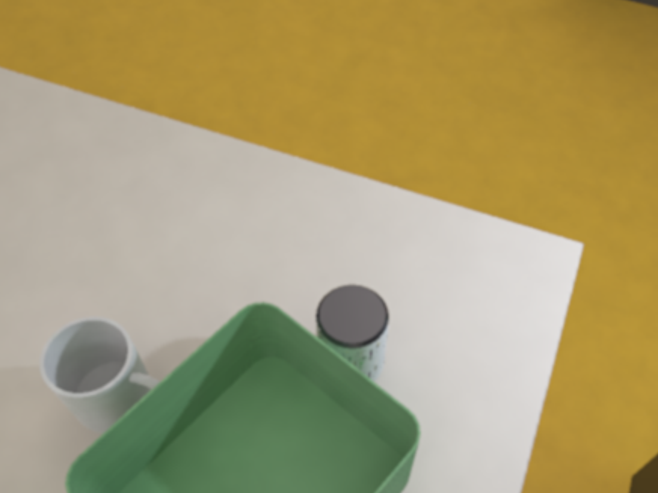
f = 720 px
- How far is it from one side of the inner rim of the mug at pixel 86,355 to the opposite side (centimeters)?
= 7.9
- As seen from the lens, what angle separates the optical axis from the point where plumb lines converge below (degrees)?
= 35
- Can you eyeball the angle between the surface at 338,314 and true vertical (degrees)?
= 90
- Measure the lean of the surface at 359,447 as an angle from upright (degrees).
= 90
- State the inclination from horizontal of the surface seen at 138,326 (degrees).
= 0
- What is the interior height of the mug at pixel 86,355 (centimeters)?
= 9.3
